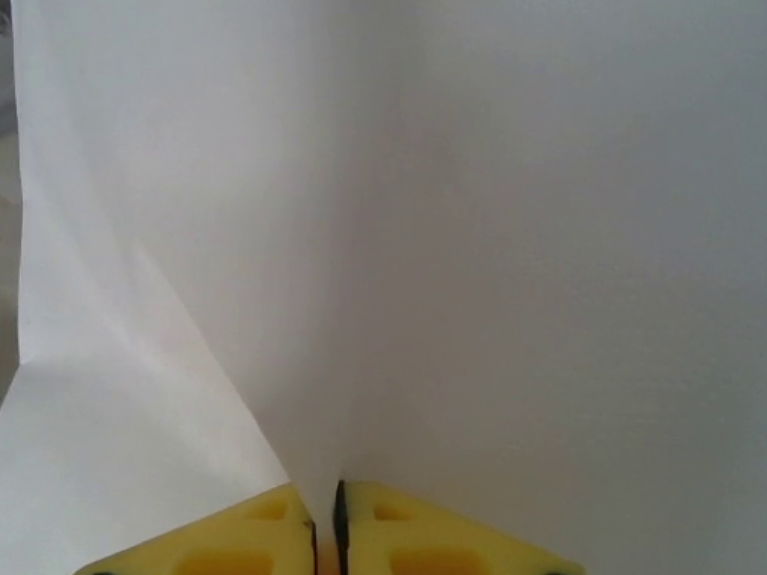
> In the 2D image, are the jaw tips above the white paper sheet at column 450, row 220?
no
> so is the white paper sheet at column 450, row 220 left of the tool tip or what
no
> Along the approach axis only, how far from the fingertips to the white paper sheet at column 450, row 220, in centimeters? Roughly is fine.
5 cm
